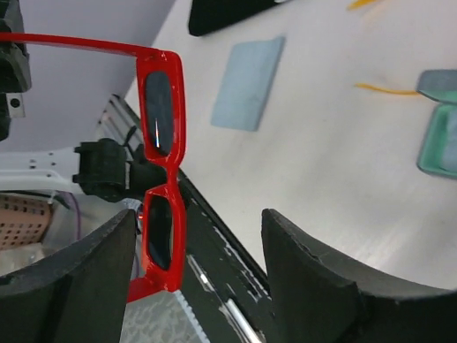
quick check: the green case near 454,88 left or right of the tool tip Right
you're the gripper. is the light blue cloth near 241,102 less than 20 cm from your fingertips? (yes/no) No
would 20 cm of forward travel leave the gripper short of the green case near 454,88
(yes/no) No
